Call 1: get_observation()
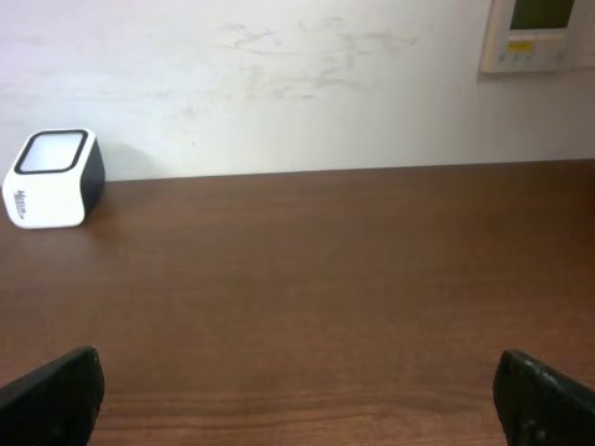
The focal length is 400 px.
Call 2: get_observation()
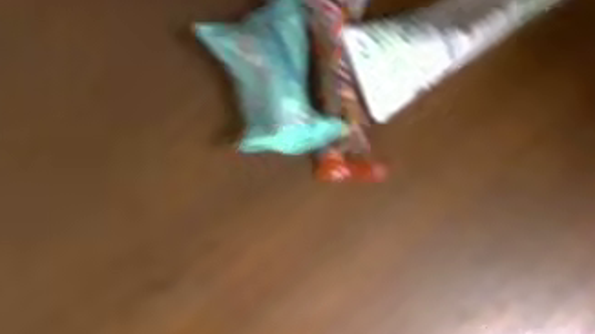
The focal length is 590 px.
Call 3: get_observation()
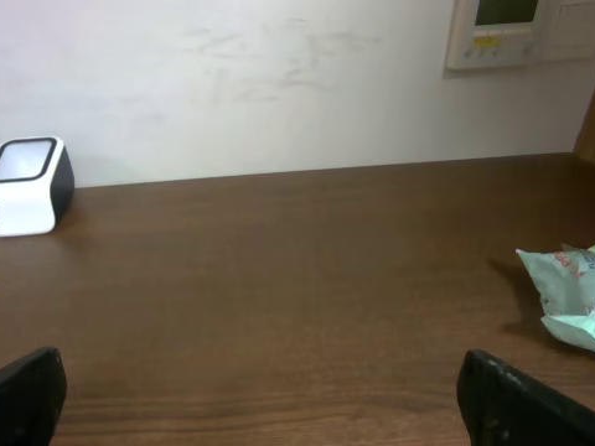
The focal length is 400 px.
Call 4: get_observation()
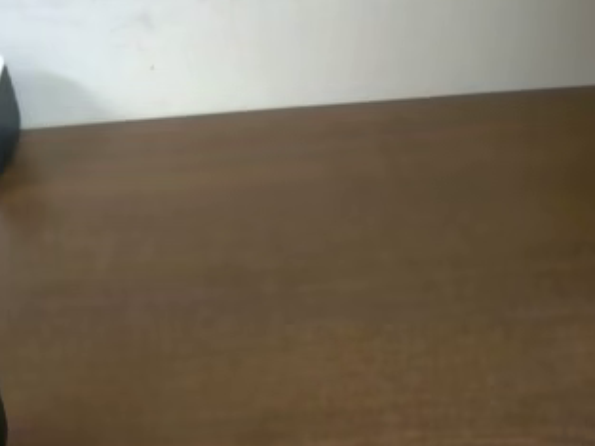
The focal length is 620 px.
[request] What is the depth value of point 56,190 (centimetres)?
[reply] 51.5 centimetres
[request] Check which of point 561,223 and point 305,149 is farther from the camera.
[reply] point 305,149
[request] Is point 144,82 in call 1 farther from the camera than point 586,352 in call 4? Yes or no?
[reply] yes
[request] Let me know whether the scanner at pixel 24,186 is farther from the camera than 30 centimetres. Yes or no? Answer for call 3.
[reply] yes
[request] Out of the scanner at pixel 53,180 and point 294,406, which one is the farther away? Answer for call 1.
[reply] the scanner at pixel 53,180
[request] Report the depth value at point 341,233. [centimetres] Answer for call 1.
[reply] 47.5 centimetres
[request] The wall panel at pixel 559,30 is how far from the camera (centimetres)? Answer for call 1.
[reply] 55.1 centimetres
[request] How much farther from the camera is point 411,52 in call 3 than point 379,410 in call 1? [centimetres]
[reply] 30.7 centimetres
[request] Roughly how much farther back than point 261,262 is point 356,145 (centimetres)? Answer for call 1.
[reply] 19.7 centimetres
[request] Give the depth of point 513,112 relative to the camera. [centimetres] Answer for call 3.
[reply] 65.5 centimetres
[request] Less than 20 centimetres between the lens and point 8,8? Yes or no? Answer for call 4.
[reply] no
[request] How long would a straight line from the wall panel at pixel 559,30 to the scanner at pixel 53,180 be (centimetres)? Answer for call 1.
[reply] 68.9 centimetres
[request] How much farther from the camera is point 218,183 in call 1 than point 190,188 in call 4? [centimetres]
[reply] 10.3 centimetres
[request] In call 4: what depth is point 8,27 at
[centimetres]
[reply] 56.3 centimetres
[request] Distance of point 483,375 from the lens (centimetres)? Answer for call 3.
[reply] 8.9 centimetres
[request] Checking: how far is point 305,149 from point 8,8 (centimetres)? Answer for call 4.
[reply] 30.2 centimetres
